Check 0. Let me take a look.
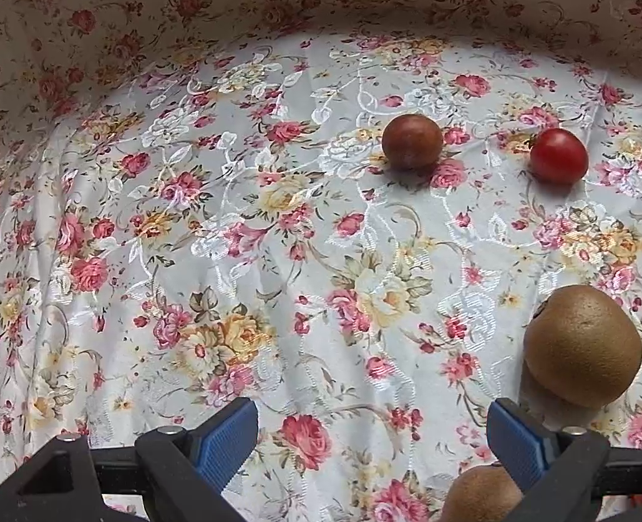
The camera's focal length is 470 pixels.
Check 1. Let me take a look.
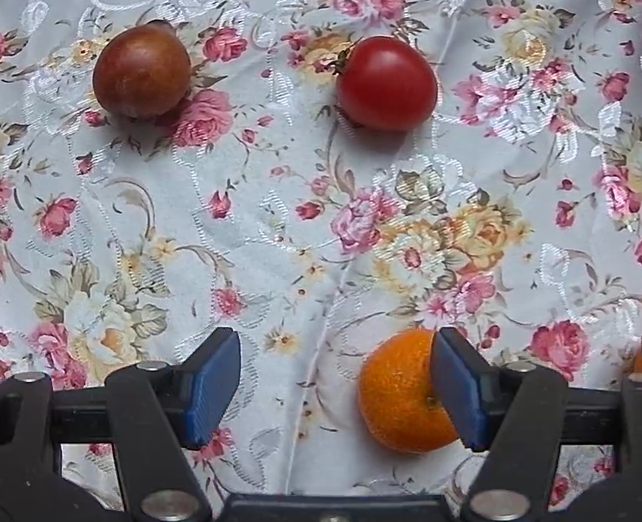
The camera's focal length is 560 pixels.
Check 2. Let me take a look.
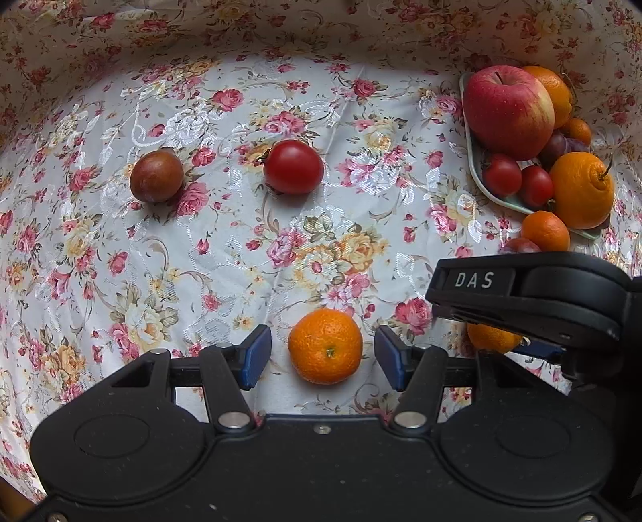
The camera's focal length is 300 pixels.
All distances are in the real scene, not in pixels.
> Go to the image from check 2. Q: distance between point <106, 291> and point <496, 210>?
Approx. 0.285 metres
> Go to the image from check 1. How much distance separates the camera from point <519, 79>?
Approx. 0.206 metres
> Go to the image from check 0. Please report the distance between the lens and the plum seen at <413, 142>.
Approx. 0.245 metres
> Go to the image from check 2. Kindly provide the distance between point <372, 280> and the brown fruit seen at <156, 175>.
Approx. 0.143 metres
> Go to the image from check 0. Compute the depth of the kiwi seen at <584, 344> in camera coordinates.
Approx. 0.166 metres
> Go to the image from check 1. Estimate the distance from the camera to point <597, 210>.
Approx. 0.201 metres
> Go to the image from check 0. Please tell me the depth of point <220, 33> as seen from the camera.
Approx. 0.370 metres
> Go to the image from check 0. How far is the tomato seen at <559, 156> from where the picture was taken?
Approx. 0.233 metres
